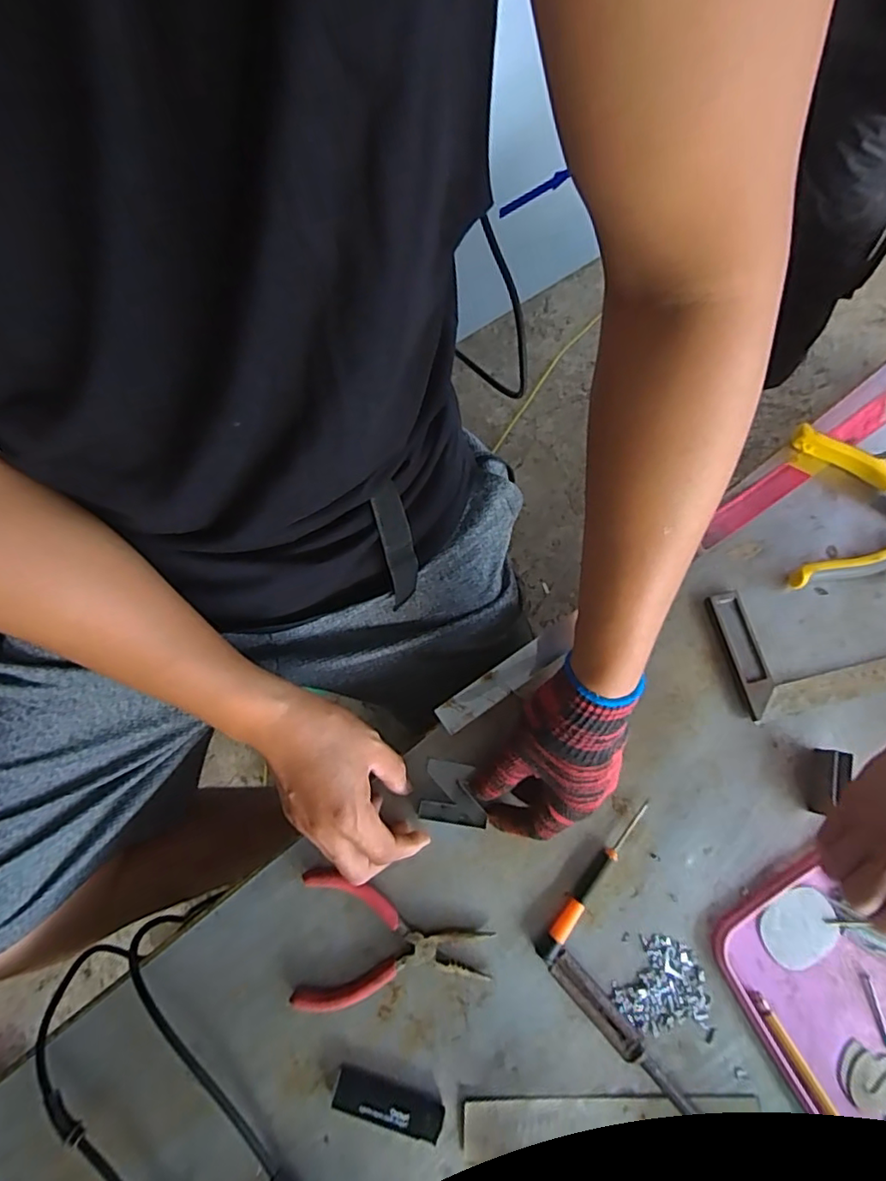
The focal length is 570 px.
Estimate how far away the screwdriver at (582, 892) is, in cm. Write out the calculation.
Opposite edges: (648, 803), (540, 957)
Real size parallel to the image plane ≈ 14.7 cm
Size in pixels = √((648 − 540)² + (957 − 803)²) = 188 px
Depth = focal length × real size / size in pixels = 570 × 14.7 / 188 = 44.6 cm
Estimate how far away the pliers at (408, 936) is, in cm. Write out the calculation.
Opposite edges: (290, 1004), (495, 934)
Real size parallel to the image plane ≈ 16.3 cm
Size in pixels = √((495 − 290)² + (1004 − 934)²) = 217 px
Depth = focal length × real size / size in pixels = 570 × 16.3 / 217 = 42.8 cm
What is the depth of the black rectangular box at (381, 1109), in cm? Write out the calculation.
Opposite edges: (335, 1085), (443, 1123)
Real size parallel to the image plane ≈ 8.2 cm
Size in pixels = √((443 − 335)² + (1123 − 1085)²) = 114 px
Depth = focal length × real size / size in pixels = 570 × 8.2 / 114 = 41.0 cm
